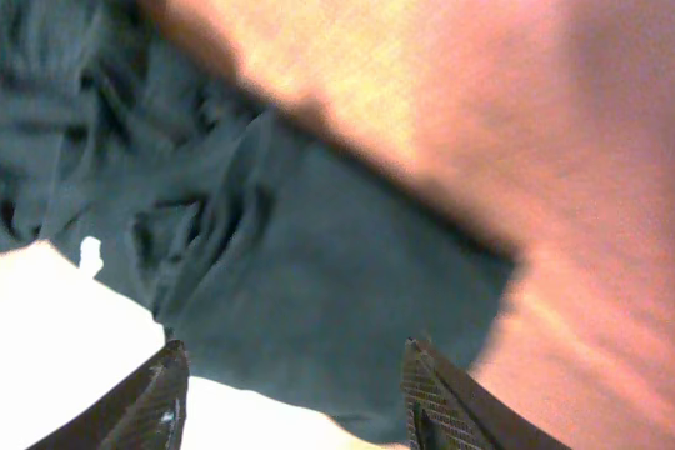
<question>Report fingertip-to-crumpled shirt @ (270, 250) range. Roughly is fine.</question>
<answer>My estimate: 0.12 metres.</answer>
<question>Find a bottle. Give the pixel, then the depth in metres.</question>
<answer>I can't answer that: there isn't a bottle in the photo.</answer>
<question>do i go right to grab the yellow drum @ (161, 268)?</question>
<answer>I'd need a view that shows the yellow drum, and this one doesn't.</answer>
